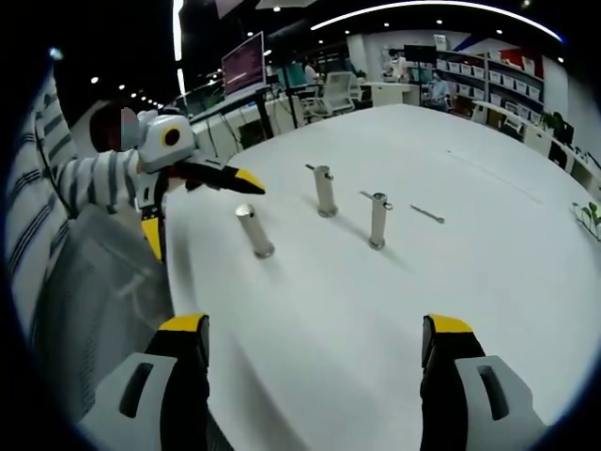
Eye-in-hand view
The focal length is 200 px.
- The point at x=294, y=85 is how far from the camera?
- approx. 152.0 centimeters
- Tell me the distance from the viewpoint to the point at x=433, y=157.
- approx. 34.3 centimeters
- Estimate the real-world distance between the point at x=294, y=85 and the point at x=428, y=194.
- approx. 184.5 centimeters
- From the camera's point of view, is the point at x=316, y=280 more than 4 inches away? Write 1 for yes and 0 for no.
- 1
